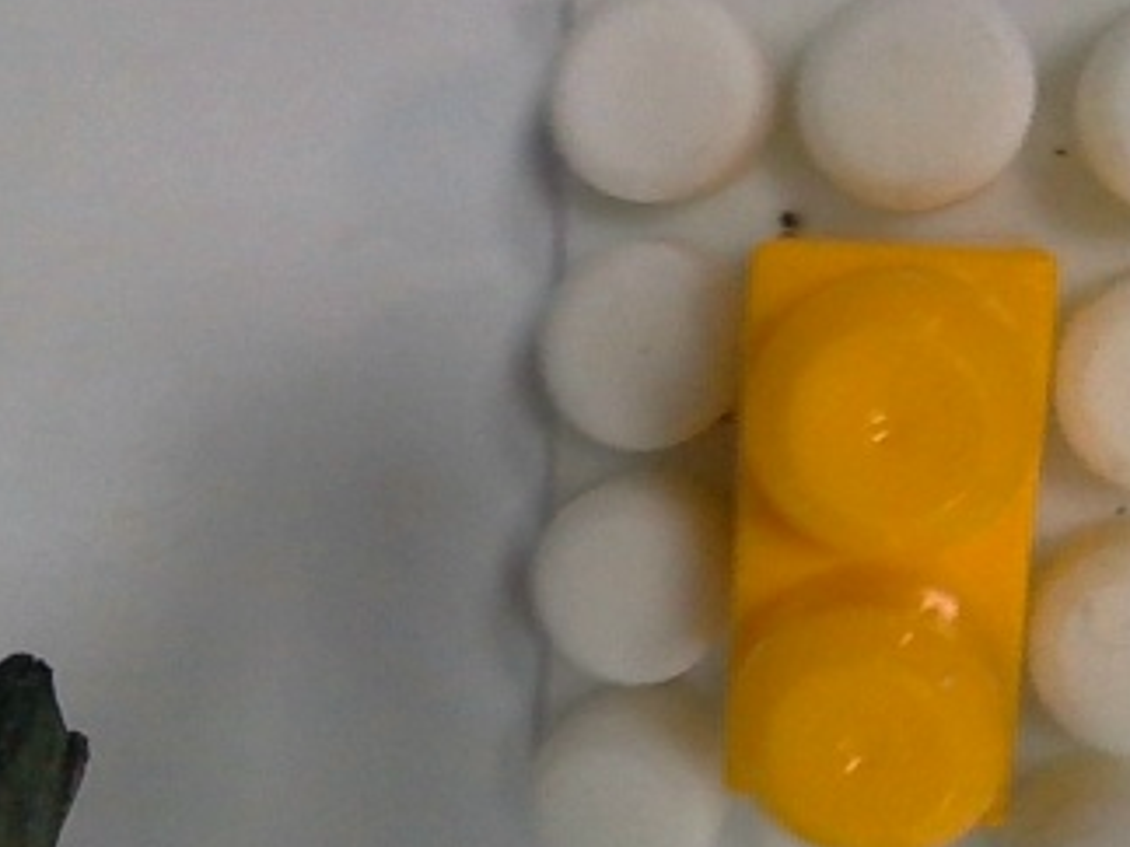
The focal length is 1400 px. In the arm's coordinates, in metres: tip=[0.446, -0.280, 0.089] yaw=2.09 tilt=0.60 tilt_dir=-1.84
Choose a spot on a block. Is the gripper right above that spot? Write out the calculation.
Block: pixel (883, 544)
Going straight down, the gripper lands at: (790, 592)
Offset right in the image ≈ 0.010 m
Offset up in the image ≈ 0.006 m
Image right, in the arm's axes = (cos(yaw), sin(yaw)) = (cos(2.09), sin(2.09)) = (-0.496, 0.868)
Image up, in the arm's axes = (-sin(yaw), cos(yaw)) = (-0.868, -0.496)
Move = offset right * image right + offset up * image up = 0.010 * (-0.496, 0.868) + 0.006 * (-0.868, -0.496) = (-0.010, 0.006) m
New position = tip + move = (0.446, -0.280) + (-0.010, 0.006) = (0.436, -0.274) m
Length of the move = sqrt((-0.010)^2 + 0.006^2) = 0.012 m
Lined up (within 0.02 m)? 0.012 < 0.02, so yes
